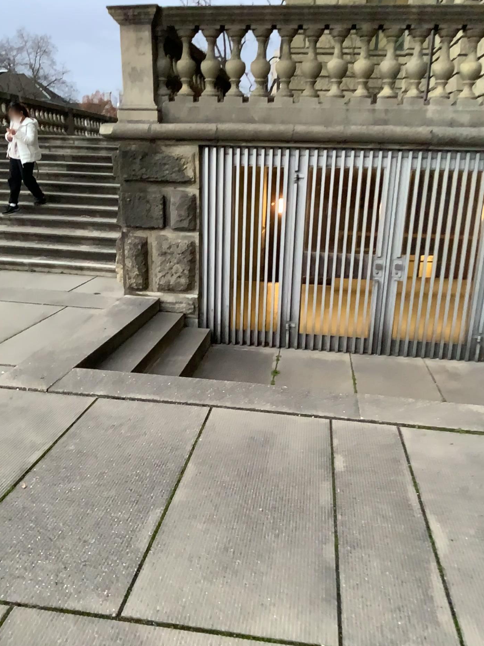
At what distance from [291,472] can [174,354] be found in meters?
2.27

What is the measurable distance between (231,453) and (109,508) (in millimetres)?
752

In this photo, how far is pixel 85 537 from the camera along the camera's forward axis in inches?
88.2

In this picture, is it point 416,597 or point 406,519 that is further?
point 406,519

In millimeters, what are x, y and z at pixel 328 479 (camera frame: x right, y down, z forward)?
(424, 772, 2737)

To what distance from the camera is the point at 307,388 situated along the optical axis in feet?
12.7

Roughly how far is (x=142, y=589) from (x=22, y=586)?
423mm

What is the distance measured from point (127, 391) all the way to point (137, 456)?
857mm

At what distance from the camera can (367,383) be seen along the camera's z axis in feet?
13.3

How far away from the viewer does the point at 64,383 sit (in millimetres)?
3753

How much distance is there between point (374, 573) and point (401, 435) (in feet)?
3.92

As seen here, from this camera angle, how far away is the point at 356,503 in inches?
101

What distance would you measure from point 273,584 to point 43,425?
1.72 meters

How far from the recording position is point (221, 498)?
2.56m

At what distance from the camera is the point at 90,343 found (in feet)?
14.9

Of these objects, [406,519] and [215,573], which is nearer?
[215,573]

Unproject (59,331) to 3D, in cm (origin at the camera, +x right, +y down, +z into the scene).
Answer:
(-158, 7, 479)

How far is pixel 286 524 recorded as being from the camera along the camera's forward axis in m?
2.39

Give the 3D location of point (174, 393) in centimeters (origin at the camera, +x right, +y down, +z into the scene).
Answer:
(-45, 47, 366)

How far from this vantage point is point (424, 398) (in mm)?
3739
